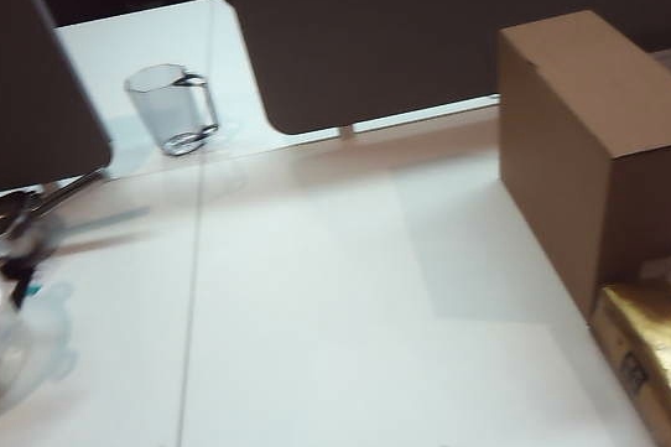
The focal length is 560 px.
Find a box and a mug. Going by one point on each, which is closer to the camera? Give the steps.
Box: at (607, 154), depth ≈ 37.7 cm
Mug: at (175, 109), depth ≈ 75.4 cm
Comparison: 37.7 < 75.4
Answer: box
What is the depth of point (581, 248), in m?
0.461
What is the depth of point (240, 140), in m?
0.818
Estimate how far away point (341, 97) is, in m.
0.724
